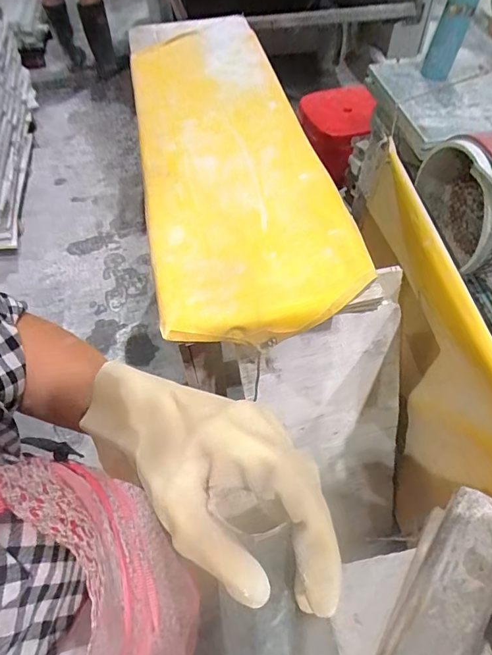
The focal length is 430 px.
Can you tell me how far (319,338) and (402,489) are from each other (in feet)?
1.582

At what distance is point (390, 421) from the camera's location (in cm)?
91.9

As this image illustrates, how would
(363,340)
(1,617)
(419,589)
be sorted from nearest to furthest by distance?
1. (1,617)
2. (419,589)
3. (363,340)

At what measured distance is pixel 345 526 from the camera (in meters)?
1.018

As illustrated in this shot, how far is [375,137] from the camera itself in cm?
117.4

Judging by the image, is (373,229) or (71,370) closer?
(71,370)

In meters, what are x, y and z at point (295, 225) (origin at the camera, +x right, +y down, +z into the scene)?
(0.080, -0.164, 0.703)

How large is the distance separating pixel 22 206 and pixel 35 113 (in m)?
0.427

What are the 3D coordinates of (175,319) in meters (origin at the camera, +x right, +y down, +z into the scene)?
(-0.095, -0.010, 0.585)

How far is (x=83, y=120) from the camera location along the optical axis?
2492 mm

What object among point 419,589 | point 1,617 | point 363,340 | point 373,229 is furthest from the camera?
point 373,229

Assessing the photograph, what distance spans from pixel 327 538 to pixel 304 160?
0.765 metres

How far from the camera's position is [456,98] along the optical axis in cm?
105.4

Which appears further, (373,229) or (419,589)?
(373,229)

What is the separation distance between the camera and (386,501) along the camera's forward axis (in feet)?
3.326

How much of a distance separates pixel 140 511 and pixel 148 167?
608mm

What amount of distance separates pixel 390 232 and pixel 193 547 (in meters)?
1.080

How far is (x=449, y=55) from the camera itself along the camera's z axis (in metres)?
1.078

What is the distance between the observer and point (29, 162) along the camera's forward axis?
1.822 meters

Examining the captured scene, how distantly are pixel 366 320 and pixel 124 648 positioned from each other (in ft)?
1.964

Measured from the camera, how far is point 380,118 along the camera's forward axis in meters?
1.130

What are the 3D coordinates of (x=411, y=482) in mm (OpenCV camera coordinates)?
(381, 355, 986)

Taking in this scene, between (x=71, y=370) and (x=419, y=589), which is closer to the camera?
(x=71, y=370)
